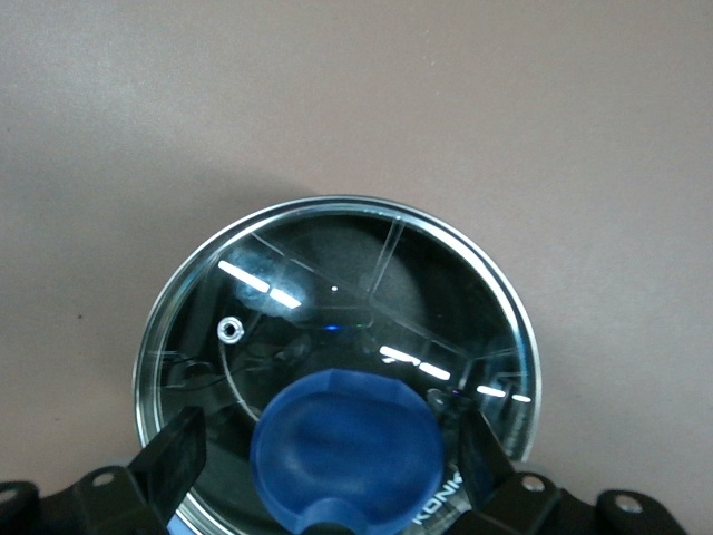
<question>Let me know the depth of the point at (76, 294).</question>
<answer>25.5 centimeters</answer>
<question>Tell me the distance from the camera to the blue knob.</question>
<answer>13.4 centimeters</answer>
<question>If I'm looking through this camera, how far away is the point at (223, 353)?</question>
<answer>20.4 centimeters</answer>
